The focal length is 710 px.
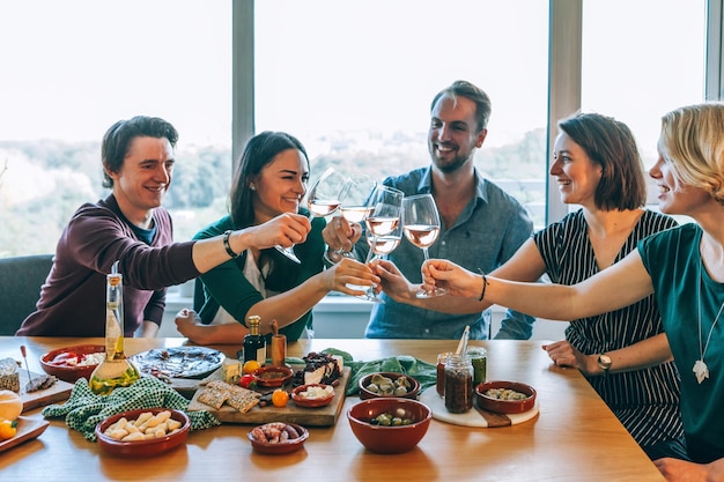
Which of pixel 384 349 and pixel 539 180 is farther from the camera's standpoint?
pixel 539 180

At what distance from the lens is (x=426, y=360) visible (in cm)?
193

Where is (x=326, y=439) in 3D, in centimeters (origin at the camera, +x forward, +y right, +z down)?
(140, -7, 40)

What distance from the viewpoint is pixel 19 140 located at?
3.55 m

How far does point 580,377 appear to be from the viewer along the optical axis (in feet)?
5.95

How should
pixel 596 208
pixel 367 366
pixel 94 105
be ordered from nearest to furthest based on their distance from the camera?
pixel 367 366 → pixel 596 208 → pixel 94 105

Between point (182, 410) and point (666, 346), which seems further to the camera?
point (666, 346)

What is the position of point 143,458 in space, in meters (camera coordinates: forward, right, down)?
(1.31, -0.40, 0.40)

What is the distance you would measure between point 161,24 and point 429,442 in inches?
109

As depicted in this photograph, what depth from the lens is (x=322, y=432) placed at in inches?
56.6

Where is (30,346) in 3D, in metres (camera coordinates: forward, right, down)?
(2.07, -0.97, 0.31)

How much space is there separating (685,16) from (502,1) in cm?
91

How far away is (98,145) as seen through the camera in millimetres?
3537

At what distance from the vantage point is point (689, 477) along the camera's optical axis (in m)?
1.55

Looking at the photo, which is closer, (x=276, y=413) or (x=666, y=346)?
(x=276, y=413)

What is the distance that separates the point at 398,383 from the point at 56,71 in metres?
2.74

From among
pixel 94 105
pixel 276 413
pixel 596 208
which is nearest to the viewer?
pixel 276 413

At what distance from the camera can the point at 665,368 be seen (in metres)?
2.02

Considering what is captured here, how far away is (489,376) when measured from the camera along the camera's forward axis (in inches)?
70.6

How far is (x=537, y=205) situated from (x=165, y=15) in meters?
2.07

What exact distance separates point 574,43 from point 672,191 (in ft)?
6.20

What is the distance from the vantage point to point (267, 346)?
80.5 inches

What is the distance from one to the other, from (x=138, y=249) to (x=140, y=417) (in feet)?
2.54
